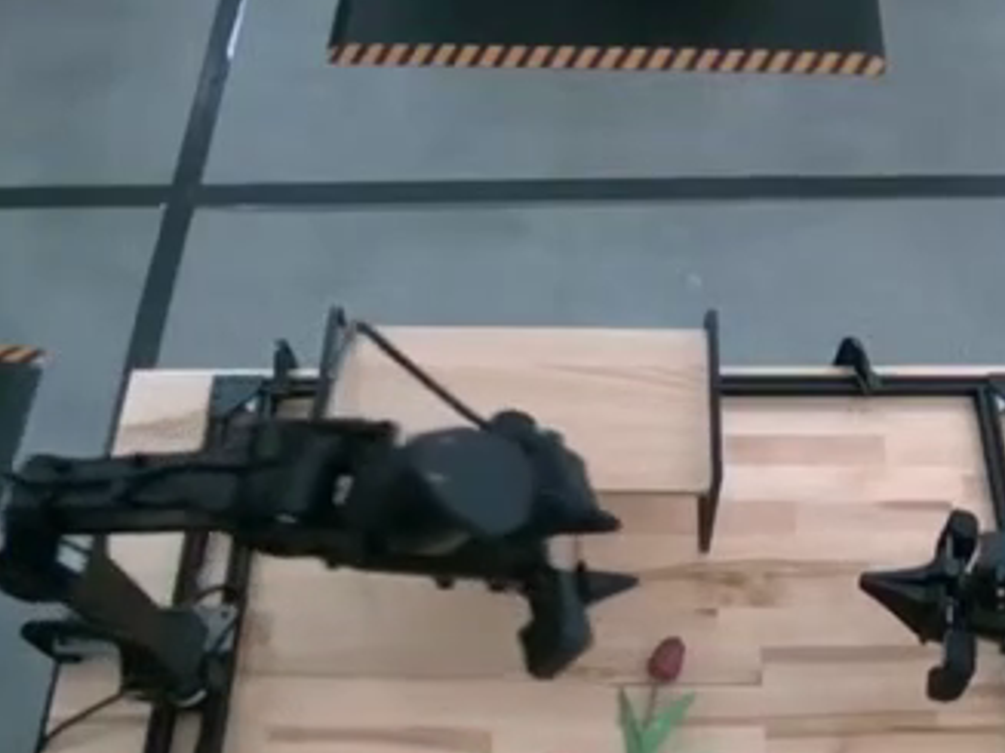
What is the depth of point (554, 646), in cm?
59.4
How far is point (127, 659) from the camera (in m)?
0.883
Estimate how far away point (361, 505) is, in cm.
54.4
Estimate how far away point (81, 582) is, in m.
0.712
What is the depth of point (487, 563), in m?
0.615
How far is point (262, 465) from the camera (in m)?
0.543
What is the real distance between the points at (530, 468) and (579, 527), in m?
0.116
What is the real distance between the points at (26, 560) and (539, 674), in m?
0.348
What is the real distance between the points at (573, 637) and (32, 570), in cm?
36.6
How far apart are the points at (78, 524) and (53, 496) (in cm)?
2.2
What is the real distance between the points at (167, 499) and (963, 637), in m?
0.623
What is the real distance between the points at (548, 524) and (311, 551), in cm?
14.0
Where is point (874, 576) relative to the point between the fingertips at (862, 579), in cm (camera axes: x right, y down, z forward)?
1.0, -0.3, -0.5
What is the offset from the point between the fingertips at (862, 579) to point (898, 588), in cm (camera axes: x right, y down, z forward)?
2.9, 0.7, -1.8
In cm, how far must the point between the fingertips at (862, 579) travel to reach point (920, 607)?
5.7
